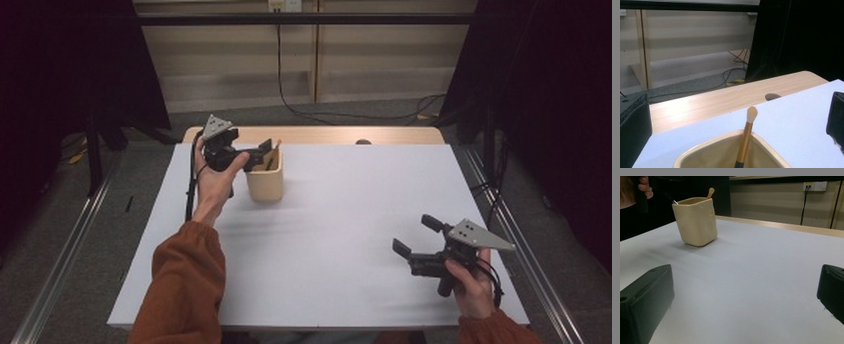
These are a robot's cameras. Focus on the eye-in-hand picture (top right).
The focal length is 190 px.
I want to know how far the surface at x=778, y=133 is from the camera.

0.336 metres.

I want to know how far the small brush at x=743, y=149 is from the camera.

0.161 metres.

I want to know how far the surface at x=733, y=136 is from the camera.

0.164 metres.

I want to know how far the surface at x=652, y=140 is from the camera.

0.273 metres.

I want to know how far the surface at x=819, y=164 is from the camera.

0.294 metres.

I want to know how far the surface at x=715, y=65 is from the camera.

2.043 metres.

